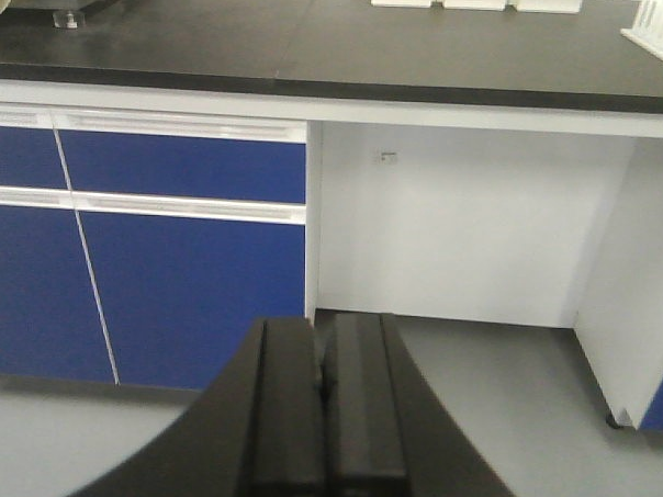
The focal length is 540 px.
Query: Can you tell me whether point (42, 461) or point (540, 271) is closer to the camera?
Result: point (42, 461)
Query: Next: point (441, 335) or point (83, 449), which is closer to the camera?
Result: point (83, 449)
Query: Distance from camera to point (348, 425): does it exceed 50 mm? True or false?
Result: true
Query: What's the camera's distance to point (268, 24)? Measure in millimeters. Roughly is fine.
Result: 992
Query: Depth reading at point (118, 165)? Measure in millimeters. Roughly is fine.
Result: 852
